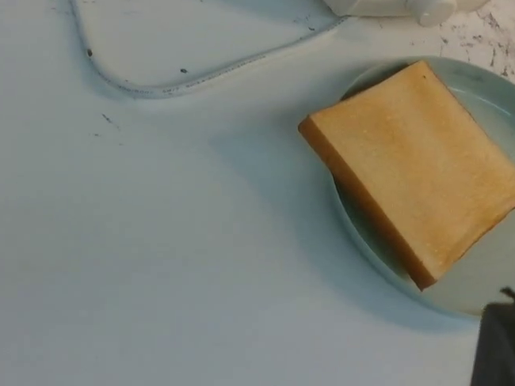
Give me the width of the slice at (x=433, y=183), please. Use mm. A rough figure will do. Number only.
110

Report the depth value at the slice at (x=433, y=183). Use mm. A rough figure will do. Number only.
423

